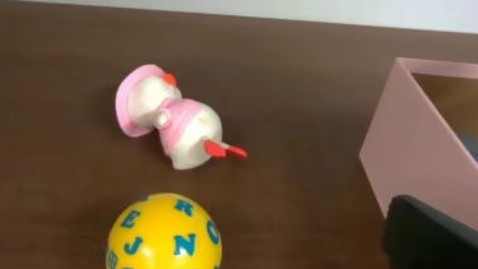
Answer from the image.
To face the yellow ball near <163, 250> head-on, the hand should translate 0.015 m to the left and 0.111 m down.
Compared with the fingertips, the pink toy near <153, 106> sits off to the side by 0.033 m to the left.
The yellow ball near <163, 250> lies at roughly 0.222 m from the camera.
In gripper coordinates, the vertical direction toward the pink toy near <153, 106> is down.
